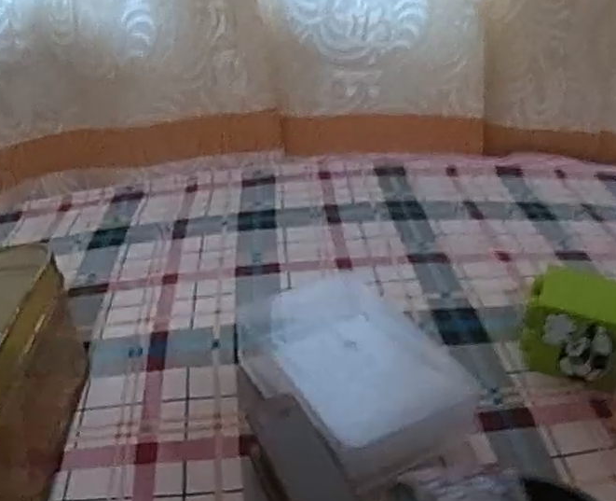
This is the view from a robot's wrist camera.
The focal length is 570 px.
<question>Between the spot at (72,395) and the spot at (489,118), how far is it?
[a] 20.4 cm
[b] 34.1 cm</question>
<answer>[b] 34.1 cm</answer>
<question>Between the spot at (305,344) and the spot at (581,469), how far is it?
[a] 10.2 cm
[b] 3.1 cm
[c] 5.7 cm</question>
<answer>[a] 10.2 cm</answer>
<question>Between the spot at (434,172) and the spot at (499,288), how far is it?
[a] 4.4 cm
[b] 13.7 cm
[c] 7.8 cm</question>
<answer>[b] 13.7 cm</answer>
